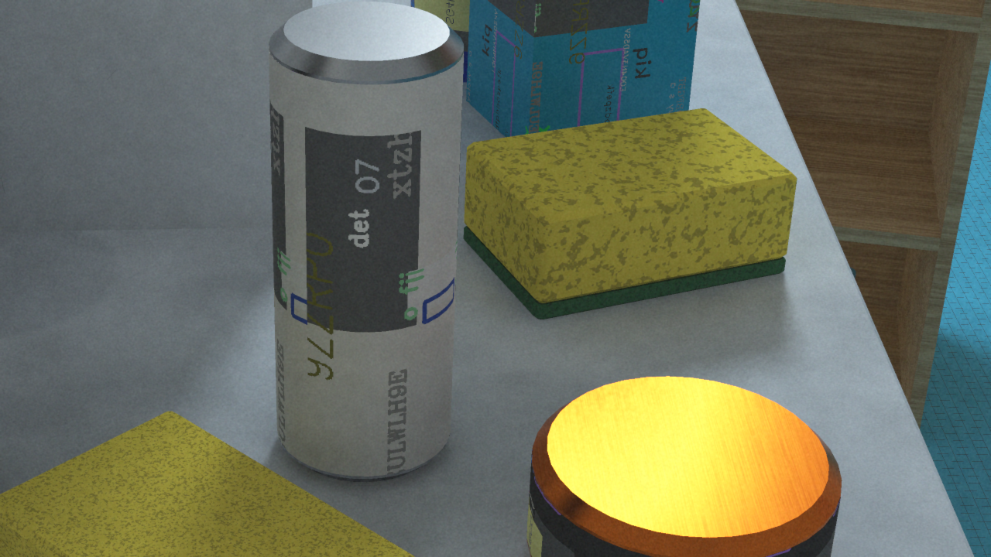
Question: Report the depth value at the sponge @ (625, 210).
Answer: 598 millimeters

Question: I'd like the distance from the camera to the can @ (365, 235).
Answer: 473 millimeters

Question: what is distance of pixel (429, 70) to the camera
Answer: 458 millimeters

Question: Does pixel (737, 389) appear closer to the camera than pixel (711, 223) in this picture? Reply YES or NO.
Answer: YES

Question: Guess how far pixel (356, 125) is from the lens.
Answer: 457 millimeters

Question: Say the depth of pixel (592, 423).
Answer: 487 millimeters

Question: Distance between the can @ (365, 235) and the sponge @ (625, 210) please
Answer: 149 millimeters

